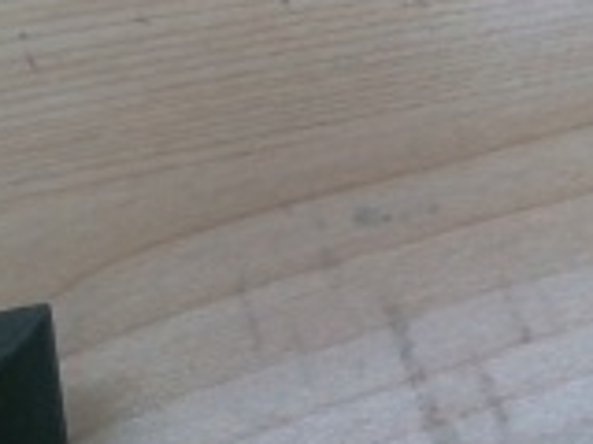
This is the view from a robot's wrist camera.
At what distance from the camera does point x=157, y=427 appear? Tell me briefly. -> Depth: 11 cm.
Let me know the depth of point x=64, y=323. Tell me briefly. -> 11 cm.
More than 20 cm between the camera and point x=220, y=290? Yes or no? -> no
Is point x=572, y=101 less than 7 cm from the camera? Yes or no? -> no
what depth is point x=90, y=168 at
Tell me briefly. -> It's about 13 cm away.
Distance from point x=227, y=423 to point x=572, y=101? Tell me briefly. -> 8 cm
